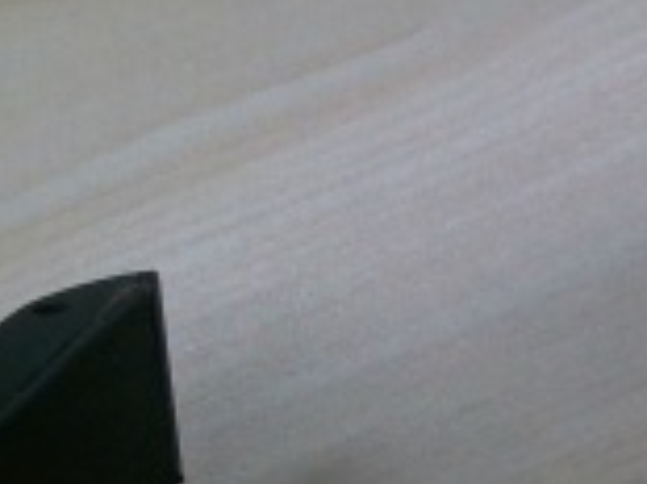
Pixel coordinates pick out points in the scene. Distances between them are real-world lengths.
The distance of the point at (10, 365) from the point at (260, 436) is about 1.9 in.
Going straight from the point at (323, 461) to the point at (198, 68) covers 2.5 in.
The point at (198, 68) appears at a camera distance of 5.8 in.
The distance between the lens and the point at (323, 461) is 4.6 in.
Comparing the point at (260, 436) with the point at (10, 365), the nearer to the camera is the point at (10, 365).
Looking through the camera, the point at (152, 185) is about 5.5 in away.
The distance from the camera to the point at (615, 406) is 4.3 in.
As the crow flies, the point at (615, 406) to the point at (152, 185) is 2.9 in.
